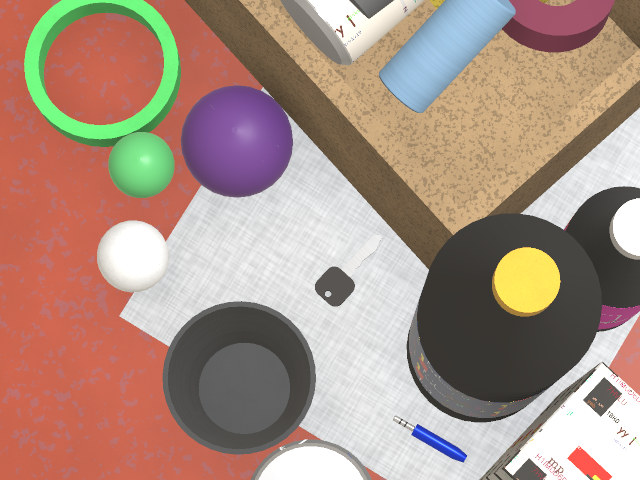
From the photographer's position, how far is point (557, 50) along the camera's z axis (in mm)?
1163

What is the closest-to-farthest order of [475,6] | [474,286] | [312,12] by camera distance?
[474,286], [475,6], [312,12]

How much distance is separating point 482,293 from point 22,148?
15.88 inches

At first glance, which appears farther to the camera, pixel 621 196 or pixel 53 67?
pixel 53 67

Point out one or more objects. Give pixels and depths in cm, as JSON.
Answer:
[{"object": "bottle", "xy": [502, 316], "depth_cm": 98.6}]

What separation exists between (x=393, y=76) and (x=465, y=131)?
0.500 ft

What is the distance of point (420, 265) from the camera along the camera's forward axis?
50.26 inches

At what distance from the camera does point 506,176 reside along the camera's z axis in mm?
1112

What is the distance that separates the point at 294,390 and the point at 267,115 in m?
0.163

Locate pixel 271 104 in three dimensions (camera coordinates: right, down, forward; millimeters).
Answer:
(-28, -80, 1239)

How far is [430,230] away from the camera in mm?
1160

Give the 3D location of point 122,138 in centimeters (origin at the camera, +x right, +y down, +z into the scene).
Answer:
(-11.8, -6.1, 126.3)

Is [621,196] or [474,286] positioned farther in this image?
[621,196]

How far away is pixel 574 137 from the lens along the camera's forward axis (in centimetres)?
111.5

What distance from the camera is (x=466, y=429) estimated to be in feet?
4.138

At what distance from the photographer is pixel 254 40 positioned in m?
1.186

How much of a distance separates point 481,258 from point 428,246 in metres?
0.205

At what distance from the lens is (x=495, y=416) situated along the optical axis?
3.980ft
